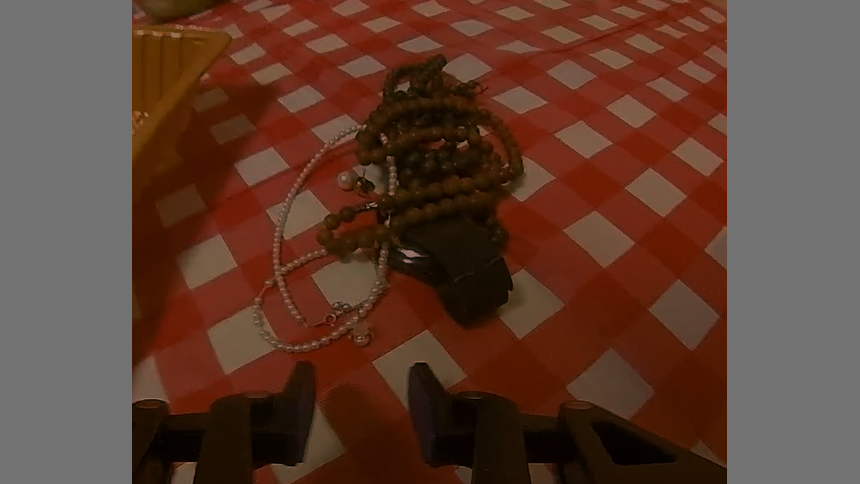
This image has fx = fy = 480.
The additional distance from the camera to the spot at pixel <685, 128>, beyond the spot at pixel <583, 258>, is 67 mm.
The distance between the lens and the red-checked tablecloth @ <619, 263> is 216 mm.
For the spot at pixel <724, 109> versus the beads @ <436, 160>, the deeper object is the spot at pixel <724, 109>.
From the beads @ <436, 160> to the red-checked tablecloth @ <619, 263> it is 106 mm.
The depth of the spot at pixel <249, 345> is 192 mm.
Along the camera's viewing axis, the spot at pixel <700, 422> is 162 mm out.
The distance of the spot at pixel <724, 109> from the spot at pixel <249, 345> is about 350 mm.
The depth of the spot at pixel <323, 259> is 226 mm.
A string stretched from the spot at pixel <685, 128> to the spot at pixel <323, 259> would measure 247 mm.
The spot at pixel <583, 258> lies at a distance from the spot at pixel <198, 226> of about 199 mm.
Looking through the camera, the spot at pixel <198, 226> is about 242 mm away.
